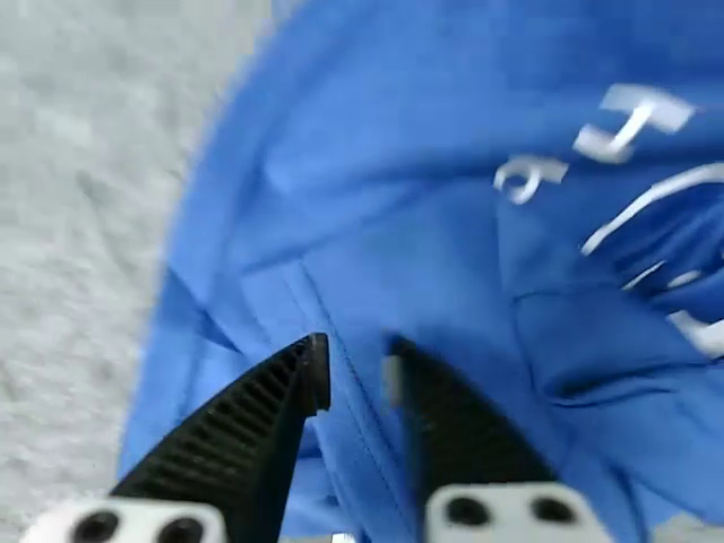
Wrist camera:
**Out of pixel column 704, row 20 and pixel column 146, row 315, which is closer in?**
Pixel column 704, row 20

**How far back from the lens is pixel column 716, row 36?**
129 millimetres

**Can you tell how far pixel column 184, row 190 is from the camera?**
152 millimetres

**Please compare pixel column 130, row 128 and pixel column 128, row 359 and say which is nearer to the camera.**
Pixel column 130, row 128

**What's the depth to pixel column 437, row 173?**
152 millimetres

